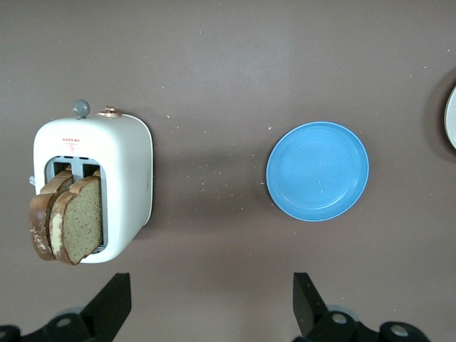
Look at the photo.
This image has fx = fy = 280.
Question: Please state where the bread slice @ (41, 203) is relative to the camera as three numbers (x, y, z) in centimeters, using axes x forward, y right, z up.
Answer: 34.1, -23.5, -3.7

Question: camera frame is x forward, y right, z up. where is the toaster, in centimeters?
Answer: 38.7, -16.9, 4.5

